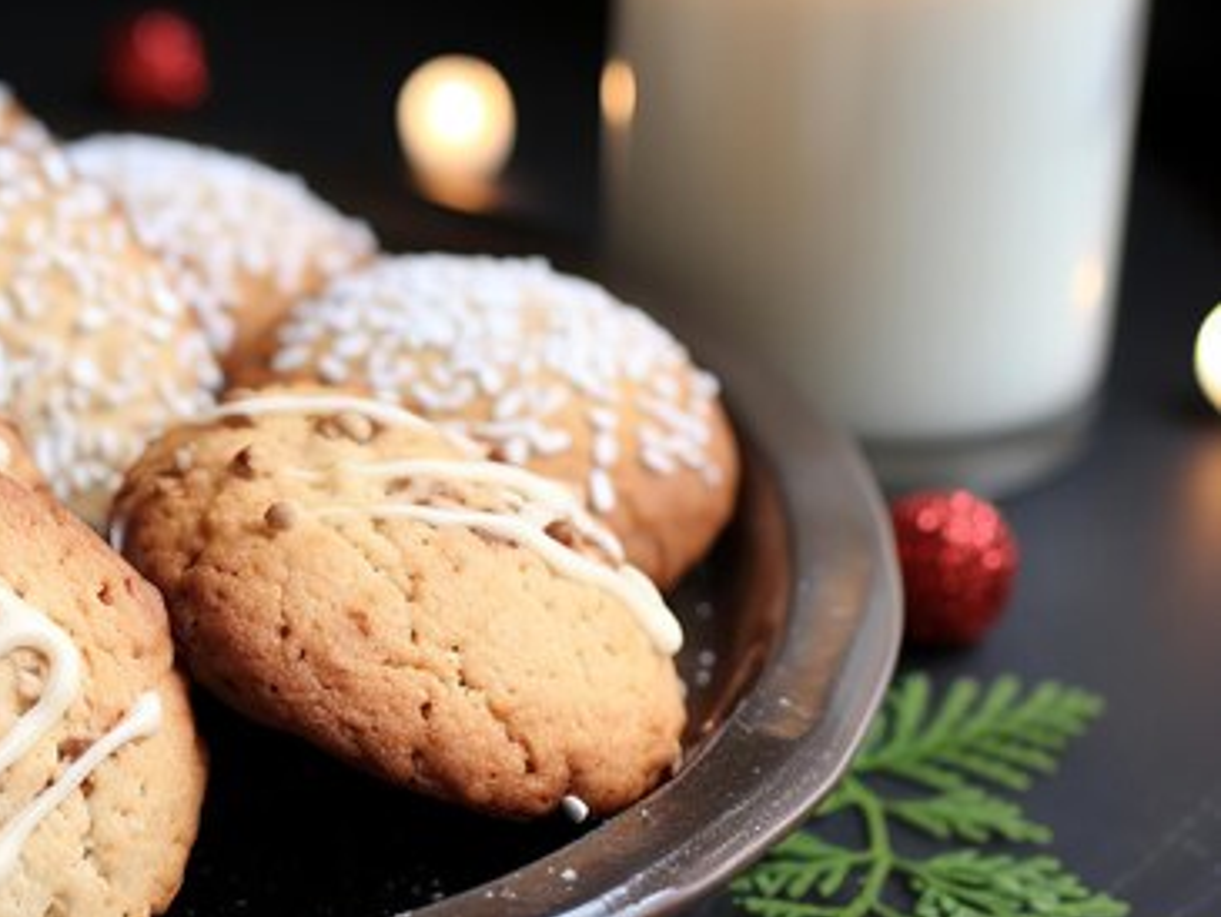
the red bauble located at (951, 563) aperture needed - 19 millimeters
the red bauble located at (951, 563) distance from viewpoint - 530 millimeters
